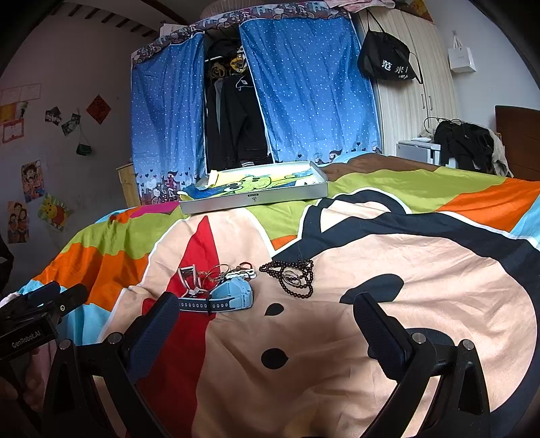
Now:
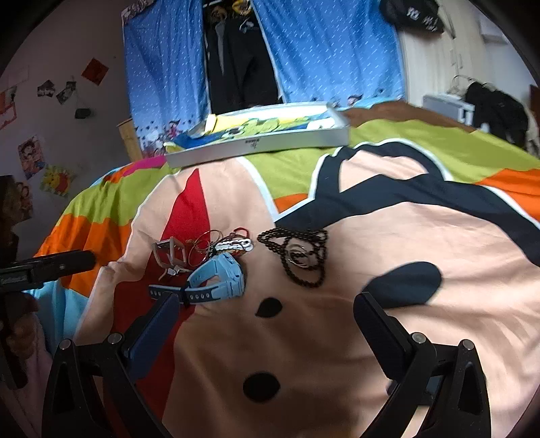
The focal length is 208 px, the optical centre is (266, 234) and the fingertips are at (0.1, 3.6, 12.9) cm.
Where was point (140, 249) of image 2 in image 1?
[159, 277]
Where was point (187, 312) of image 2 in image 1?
[210, 317]
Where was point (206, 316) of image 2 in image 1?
[225, 320]
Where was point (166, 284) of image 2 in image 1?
[191, 297]
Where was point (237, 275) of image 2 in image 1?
[248, 290]
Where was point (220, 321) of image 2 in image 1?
[237, 322]
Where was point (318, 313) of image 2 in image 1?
[311, 311]
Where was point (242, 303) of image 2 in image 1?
[252, 310]
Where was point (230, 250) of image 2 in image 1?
[238, 277]
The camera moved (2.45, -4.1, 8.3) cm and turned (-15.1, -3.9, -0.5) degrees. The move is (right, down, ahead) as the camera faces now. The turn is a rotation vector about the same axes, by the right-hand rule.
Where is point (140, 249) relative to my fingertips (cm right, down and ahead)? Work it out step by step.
Match in image 1: (159, 277)
Lens distortion: too large to triangulate
Estimated depth ≈ 29.8 cm
Right of the camera ≈ -20.8 cm
Down from the camera ≈ 2.4 cm
Offset = (right, down, depth) − fingertips = (-20.8, 2.4, 29.8) − (0.1, 3.6, 12.9) = (-20.9, -1.2, 16.9) cm
Between the fingers? no
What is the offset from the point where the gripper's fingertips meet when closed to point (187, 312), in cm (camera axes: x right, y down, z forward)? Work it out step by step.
Match in image 1: (210, 317)
Lens distortion: noticeable, but triangulation still works here
Corrected for the turn = (210, 317) rotated by (15.1, 3.9, 0.5) degrees = (228, 257)
Parallax in y = 257 − 312 = -55 px
Pixels from centre = 257 − 234 = 23 px
Depth = (focal length × move down − pixels from centre × move ahead) / parallax = (208 × (-4.1) − 23 × 8.3) / (-55) = (-852.8 − 190.9) / (-55) = -1043.7 / (-55) = 19.0 cm
Right of the camera ≈ -8.0 cm
Down from the camera ≈ 7.8 cm
Offset = (right, down, depth) − fingertips = (-8.0, 7.8, 19.0) − (0.1, 3.6, 12.9) = (-8.1, 4.2, 6.1) cm
Between the fingers? no
